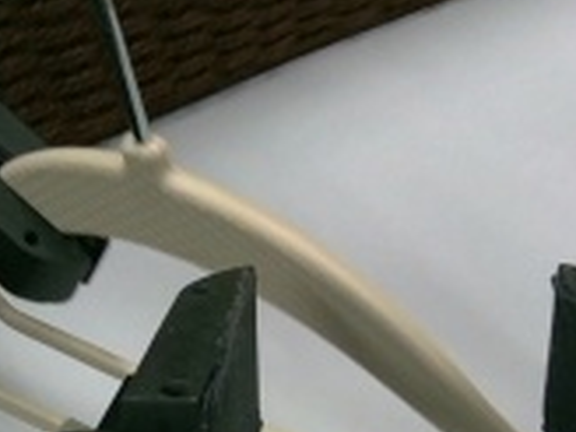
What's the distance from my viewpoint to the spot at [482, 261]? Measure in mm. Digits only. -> 297
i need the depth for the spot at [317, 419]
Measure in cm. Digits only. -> 25.4
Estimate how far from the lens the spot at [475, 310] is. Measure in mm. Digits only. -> 279
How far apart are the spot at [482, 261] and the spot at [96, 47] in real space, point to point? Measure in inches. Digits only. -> 7.7
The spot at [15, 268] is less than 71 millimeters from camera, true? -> Nope.
